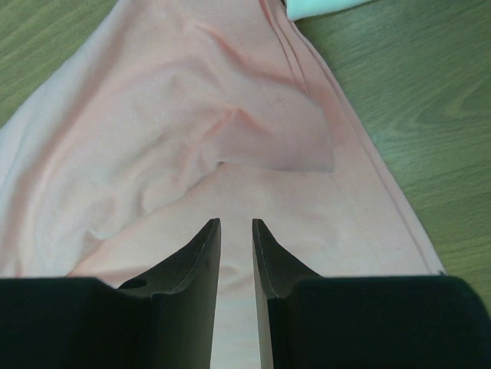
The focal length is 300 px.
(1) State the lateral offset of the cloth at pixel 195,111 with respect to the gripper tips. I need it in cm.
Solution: left by 2.6 cm
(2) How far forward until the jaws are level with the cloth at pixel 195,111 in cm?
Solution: about 7.5 cm
